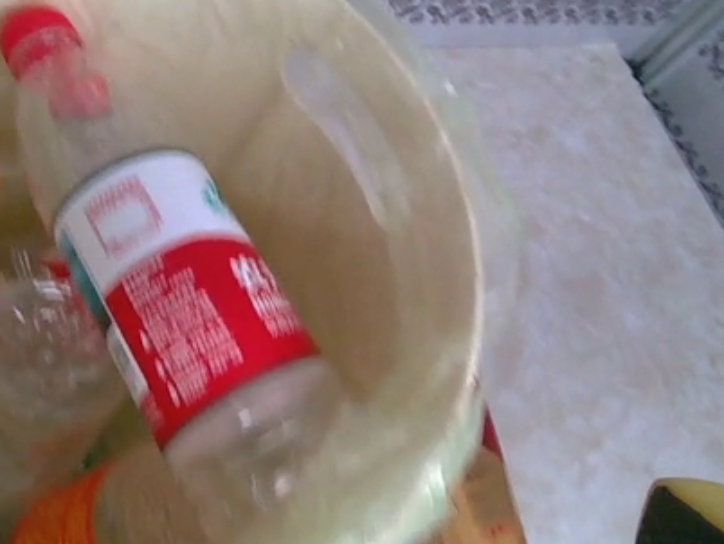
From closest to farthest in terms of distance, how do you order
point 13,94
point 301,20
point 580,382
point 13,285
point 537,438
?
point 13,285, point 301,20, point 13,94, point 537,438, point 580,382

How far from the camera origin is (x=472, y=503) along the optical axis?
46.5 cm

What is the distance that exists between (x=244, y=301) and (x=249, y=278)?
1.0 centimetres

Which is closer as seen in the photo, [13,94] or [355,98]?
[355,98]

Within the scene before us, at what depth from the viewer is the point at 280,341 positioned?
0.728ft

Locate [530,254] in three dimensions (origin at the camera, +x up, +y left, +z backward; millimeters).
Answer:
(16, -152, -670)

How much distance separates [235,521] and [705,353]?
2.032 ft

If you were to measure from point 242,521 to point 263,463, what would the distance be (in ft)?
0.06

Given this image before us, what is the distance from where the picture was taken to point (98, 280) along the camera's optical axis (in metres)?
0.23

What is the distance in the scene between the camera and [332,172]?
11.92 inches

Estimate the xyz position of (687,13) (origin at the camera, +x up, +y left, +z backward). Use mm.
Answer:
(298, -372, -846)

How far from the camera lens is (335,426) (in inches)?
8.26

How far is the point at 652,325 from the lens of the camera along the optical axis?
69.3 cm

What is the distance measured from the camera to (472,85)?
0.74 metres

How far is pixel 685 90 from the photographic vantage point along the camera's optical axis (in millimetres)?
896

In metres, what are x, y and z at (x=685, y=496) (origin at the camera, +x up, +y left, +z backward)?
(-0.027, -0.039, -0.090)

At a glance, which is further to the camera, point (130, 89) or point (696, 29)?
point (696, 29)

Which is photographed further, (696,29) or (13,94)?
(696,29)

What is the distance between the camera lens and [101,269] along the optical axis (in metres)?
0.23

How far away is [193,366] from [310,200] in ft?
0.42

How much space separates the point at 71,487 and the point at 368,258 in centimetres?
15.2

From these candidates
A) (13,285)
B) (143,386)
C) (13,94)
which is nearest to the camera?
(143,386)

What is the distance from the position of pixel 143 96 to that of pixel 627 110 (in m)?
0.65
